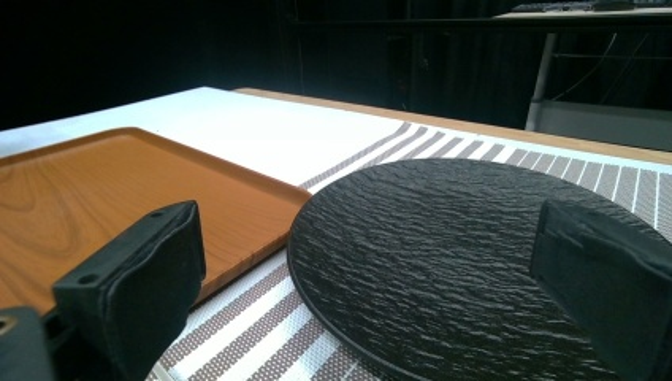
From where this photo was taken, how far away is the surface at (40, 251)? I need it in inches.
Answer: 9.7 in
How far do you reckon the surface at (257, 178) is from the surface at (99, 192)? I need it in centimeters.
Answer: 15.5 cm
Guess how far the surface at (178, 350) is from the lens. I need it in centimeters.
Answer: 17.0 cm
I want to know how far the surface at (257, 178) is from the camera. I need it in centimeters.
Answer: 31.2 cm
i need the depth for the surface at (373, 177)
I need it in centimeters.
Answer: 28.1 cm
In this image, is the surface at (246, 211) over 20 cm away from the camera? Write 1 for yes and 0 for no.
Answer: 1
